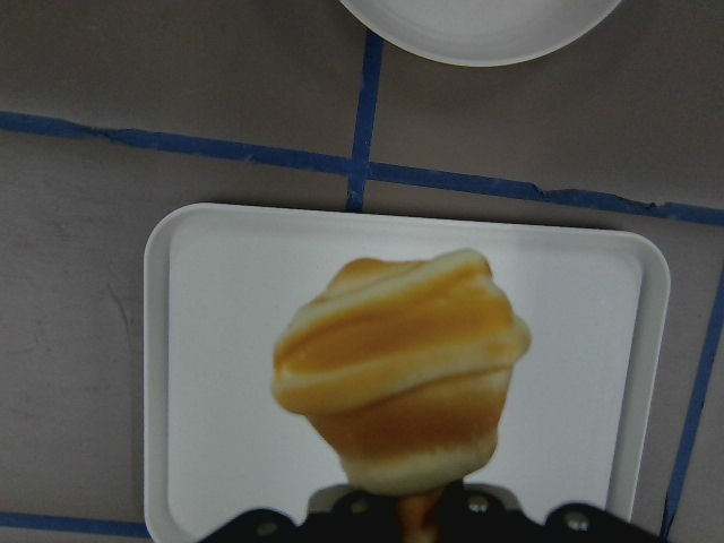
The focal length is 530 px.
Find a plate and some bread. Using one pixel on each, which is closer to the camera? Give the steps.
Plate: at (466, 33), depth ≈ 28.5 cm
Bread: at (396, 362), depth ≈ 11.3 cm
Depths: 11.3 < 28.5
Answer: bread
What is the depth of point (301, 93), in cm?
29.3
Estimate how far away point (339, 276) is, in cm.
13.4
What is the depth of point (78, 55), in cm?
28.1
